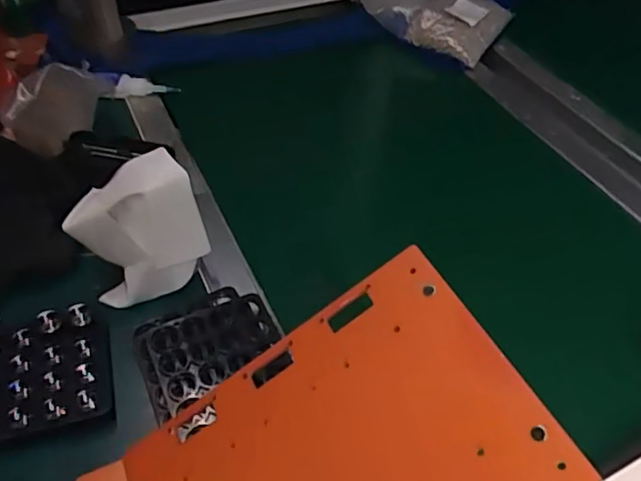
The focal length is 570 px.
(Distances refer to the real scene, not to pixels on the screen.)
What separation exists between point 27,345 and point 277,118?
19.27 inches

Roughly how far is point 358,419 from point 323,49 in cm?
63.0

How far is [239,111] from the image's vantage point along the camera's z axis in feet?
2.695

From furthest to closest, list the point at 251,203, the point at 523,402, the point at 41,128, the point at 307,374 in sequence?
the point at 251,203
the point at 41,128
the point at 307,374
the point at 523,402

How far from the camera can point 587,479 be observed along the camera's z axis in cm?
26.4

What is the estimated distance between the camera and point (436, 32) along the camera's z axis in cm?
80.5

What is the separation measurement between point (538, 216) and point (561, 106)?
0.616 ft

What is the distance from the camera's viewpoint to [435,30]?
805mm

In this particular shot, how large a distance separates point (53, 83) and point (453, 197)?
1.910 feet

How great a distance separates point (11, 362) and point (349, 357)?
0.281 metres

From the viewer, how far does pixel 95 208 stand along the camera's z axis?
0.456 m

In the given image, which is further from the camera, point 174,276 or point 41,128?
point 41,128

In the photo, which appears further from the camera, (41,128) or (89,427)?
(41,128)

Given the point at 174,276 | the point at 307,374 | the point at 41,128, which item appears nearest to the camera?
the point at 307,374

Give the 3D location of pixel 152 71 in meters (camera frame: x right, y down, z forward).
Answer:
(-0.228, -0.230, 0.777)

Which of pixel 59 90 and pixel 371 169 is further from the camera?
pixel 371 169

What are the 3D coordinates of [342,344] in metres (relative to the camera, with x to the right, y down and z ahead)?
(0.013, 0.062, 0.341)

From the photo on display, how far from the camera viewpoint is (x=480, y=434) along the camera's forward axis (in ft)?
0.946

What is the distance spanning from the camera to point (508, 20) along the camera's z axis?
88.8 cm

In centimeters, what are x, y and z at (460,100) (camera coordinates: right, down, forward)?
(19.5, -19.5, 79.6)

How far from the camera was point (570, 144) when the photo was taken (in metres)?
0.722

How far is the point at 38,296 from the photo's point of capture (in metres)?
0.506

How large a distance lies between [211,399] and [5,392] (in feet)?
0.594
